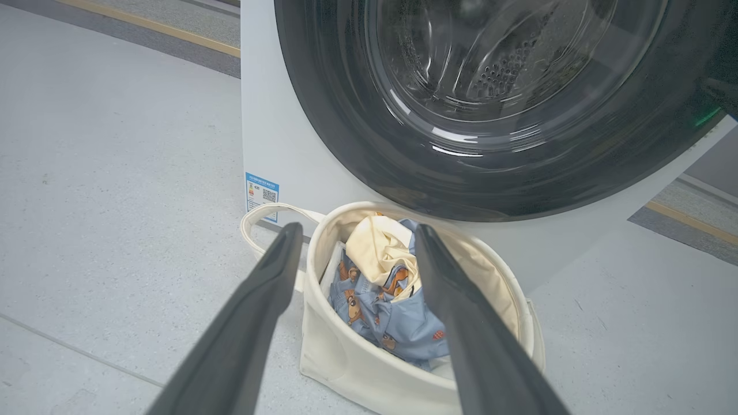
### Determine the distance from the surface at (345,201) to the surface at (297,353).
~273 millimetres

### What's the camera depth reading for the surface at (485,234)?
Roughly 505 millimetres from the viewpoint.

### Is the surface at (345,201) farther from the camera than the surface at (603,252), or is it the other way around?
The surface at (603,252) is farther.

### How far apart, point to point, are the surface at (588,283) and the surface at (603,252)?
196 millimetres or so.

### The surface at (496,263) or the surface at (588,283), farther from camera?
The surface at (588,283), it's more distant.

